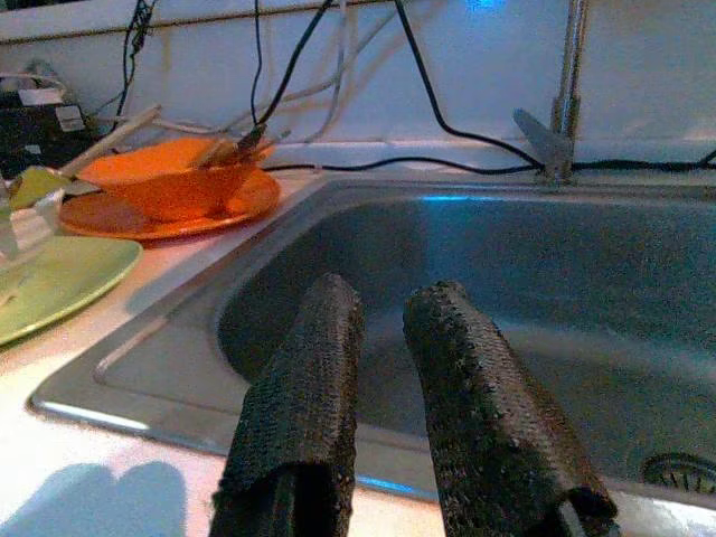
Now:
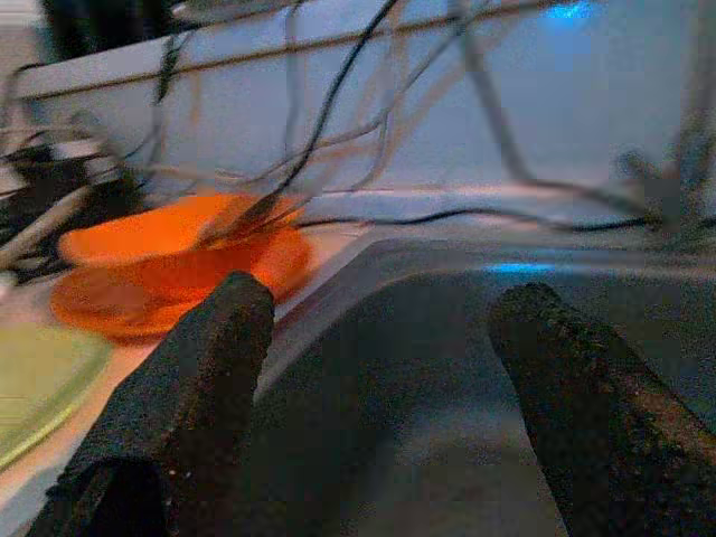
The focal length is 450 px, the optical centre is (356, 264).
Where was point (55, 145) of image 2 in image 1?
[22, 92]
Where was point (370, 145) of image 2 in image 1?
[325, 102]
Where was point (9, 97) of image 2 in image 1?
out of view
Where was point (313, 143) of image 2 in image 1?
[279, 96]
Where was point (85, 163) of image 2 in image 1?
[55, 109]
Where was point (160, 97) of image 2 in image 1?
[137, 49]
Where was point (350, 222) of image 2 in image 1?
[308, 167]
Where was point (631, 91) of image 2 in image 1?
[526, 65]
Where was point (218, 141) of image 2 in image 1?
[187, 94]
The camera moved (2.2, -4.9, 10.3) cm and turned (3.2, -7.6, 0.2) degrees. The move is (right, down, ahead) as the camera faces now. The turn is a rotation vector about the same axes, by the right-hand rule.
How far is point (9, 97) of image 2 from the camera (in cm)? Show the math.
Same point in image 1: out of view, so can't triangulate
Depth by eye ≈ 69.9 cm
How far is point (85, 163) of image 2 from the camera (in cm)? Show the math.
Same point in image 1: (55, 109)
Lens distortion: small
Corrected for the turn = (55, 109) rotated by (-3.2, 7.6, -0.2) degrees = (138, 148)
Parallax in x = 138 − 85 = 53 px
Pixels from centre = 138 − 356 = -218 px
Depth = (focal length × move right − pixels from centre × move ahead) / parallax = (450 × 2.2 − (-218) × 10.3) / 53 = (990 − (-2245.4)) / 53 = 3235.4 / 53 = 61.0 cm
